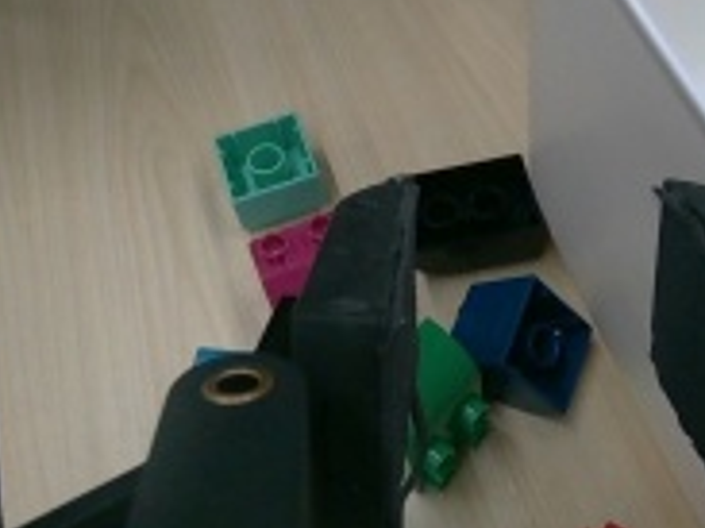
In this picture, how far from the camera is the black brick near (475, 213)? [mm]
roughly 278mm
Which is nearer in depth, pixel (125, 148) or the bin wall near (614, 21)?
the bin wall near (614, 21)
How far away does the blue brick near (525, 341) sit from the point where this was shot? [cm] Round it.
roughly 25cm
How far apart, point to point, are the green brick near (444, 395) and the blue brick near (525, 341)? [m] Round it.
roughly 0.04m
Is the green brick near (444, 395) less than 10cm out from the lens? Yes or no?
no
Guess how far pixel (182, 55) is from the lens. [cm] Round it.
roughly 37cm
